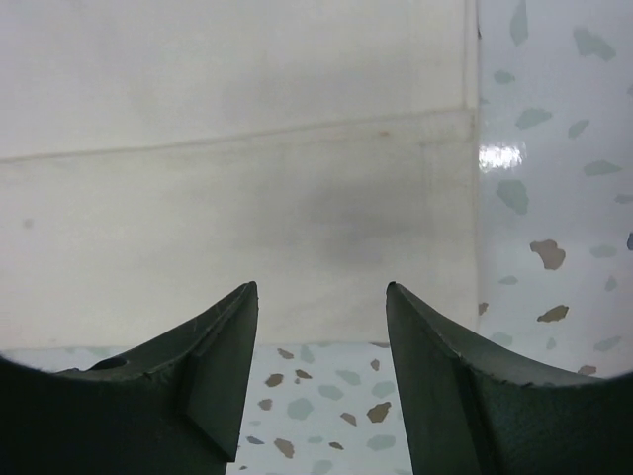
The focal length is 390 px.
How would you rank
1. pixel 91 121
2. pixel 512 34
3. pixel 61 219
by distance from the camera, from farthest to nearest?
pixel 61 219 > pixel 91 121 > pixel 512 34

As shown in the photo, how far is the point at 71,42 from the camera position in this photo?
16.5 cm

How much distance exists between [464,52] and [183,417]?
156mm

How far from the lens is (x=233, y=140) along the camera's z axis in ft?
0.579

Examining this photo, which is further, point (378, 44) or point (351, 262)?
point (351, 262)

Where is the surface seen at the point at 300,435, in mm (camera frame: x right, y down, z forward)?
(-16, 129, 260)

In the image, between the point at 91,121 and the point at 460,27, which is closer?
the point at 460,27

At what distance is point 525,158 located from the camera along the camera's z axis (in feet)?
0.546

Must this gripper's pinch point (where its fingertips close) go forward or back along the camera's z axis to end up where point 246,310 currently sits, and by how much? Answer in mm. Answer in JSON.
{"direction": "back", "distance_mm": 25}

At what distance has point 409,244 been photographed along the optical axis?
190 mm

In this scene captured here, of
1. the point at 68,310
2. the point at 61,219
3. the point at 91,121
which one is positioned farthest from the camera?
the point at 68,310

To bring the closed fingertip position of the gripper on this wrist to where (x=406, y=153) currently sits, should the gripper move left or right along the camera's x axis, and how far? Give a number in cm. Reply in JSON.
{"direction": "right", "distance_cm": 3.7}

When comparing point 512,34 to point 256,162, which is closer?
point 512,34

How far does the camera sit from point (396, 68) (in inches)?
6.16

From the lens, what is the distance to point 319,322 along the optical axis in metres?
0.216

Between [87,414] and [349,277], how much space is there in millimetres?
160

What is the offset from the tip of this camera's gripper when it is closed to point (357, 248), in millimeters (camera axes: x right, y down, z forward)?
(18, -15, 45)

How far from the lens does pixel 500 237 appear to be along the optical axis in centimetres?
18.3

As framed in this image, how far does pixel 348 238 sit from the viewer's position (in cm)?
19.2

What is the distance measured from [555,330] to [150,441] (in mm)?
206

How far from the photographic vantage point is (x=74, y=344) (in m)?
0.245

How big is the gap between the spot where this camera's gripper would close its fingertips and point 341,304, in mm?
63

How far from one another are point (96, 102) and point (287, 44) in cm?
9.2

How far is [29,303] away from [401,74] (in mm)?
247

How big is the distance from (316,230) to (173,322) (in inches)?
4.19

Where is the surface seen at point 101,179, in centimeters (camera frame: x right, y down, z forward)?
(-11.1, -3.2, 19.2)

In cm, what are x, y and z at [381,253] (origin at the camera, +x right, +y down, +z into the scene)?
(2.8, 0.5, 19.4)
